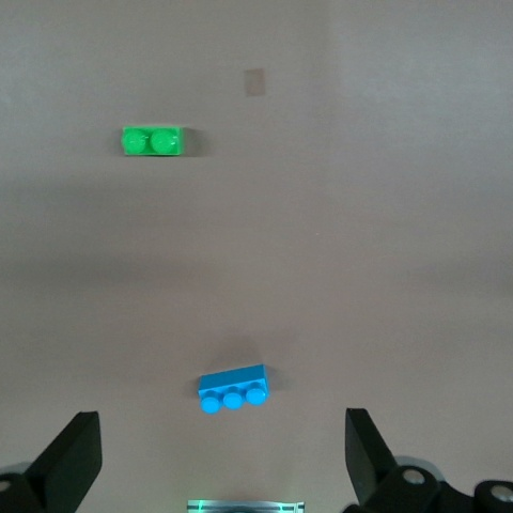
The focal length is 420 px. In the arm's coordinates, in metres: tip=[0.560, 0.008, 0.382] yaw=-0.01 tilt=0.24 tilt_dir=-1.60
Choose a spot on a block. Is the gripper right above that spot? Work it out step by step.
Block: at (230, 389)
Going straight down, the gripper lands at: (244, 213)
Offset right in the image ≈ -0.025 m
Offset up in the image ≈ -0.238 m
Image right, in the arm's axes = (cos(yaw), sin(yaw)) = (cos(-0.01), sin(-0.01)) = (1.000, -0.010)
Image up, in the arm's axes = (-sin(yaw), cos(yaw)) = (0.010, 1.000)
Move = offset right · image right + offset up · image up = -0.025 · (1.000, -0.010) + (-0.238) · (0.010, 1.000) = (-0.027, -0.238) m
New position = tip + move = (0.560, 0.008) + (-0.027, -0.238) = (0.533, -0.230) m
Distance to move = √((-0.027)² + (-0.238)²) = 0.240 m
Lined up (within 0.02 m)? 0.240 ≥ 0.02, so no
